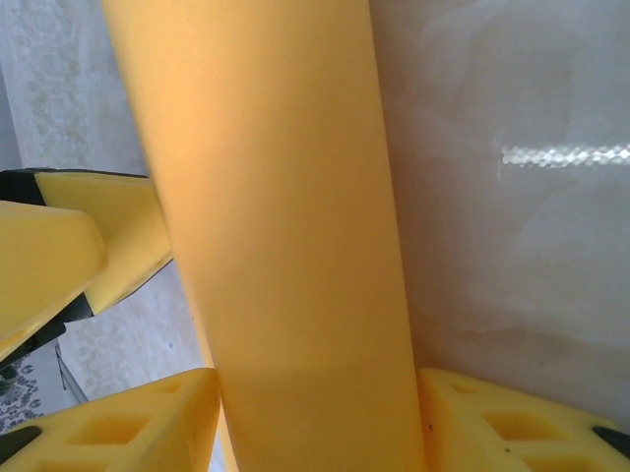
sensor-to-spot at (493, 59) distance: 7 cm
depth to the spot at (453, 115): 8 cm
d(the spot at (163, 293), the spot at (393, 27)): 18 cm
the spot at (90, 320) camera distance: 37 cm
